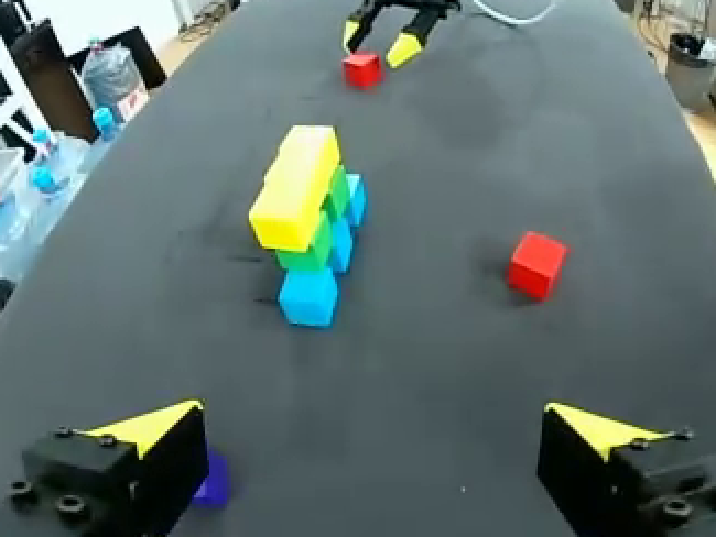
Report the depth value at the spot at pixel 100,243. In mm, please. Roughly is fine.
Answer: 413 millimeters
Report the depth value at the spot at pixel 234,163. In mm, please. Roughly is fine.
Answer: 452 millimeters
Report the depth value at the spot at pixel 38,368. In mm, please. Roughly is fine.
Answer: 331 millimeters
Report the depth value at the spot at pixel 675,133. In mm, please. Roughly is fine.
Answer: 393 millimeters
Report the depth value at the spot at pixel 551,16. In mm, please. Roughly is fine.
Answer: 575 millimeters
